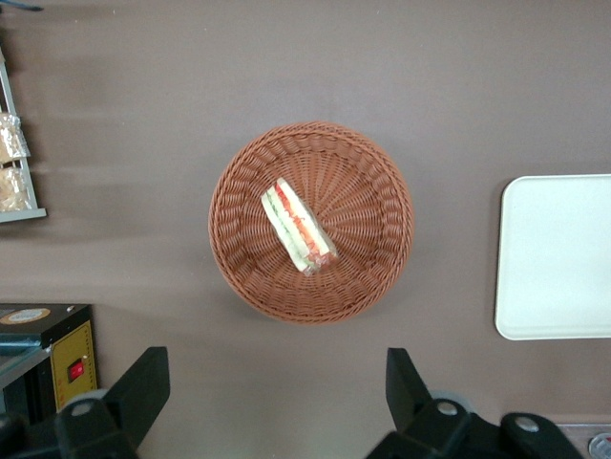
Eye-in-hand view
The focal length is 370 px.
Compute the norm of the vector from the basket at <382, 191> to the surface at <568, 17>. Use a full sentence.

The actual distance between the basket at <382, 191> and the surface at <568, 17> is close to 362 mm.

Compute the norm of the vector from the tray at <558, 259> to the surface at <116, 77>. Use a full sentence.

The actual distance between the tray at <558, 259> and the surface at <116, 77> is close to 739 mm.

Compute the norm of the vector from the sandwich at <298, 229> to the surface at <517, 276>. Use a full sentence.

The actual distance between the sandwich at <298, 229> and the surface at <517, 276> is close to 373 mm.

